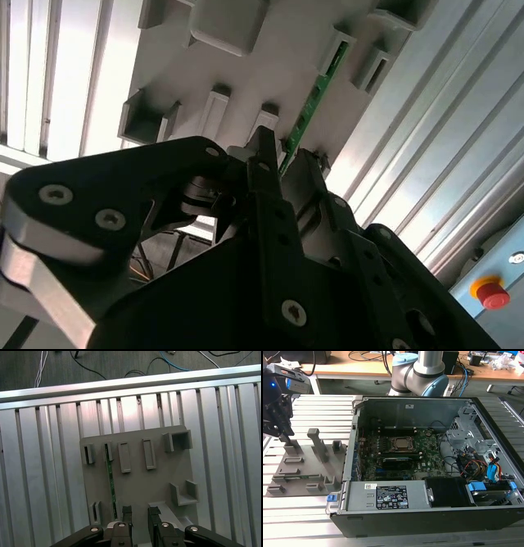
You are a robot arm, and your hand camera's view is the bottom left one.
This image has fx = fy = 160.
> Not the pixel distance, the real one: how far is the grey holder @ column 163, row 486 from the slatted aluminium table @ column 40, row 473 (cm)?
In the real scene, the grey holder @ column 163, row 486 and the slatted aluminium table @ column 40, row 473 are separated by 23.8 cm, point to point.
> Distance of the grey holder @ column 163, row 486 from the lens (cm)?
Measured from the camera, the grey holder @ column 163, row 486 is 31.0 cm away.
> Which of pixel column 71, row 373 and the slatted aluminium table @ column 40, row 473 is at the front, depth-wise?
In the depth comparison of pixel column 71, row 373 and the slatted aluminium table @ column 40, row 473, the closer one is the slatted aluminium table @ column 40, row 473.
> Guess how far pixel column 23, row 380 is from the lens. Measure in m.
The distance between the lens and pixel column 23, row 380 is 1.132 m.
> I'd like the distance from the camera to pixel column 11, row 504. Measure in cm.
From where the picture was taken, pixel column 11, row 504 is about 31.1 cm away.
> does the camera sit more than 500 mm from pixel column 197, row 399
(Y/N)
N
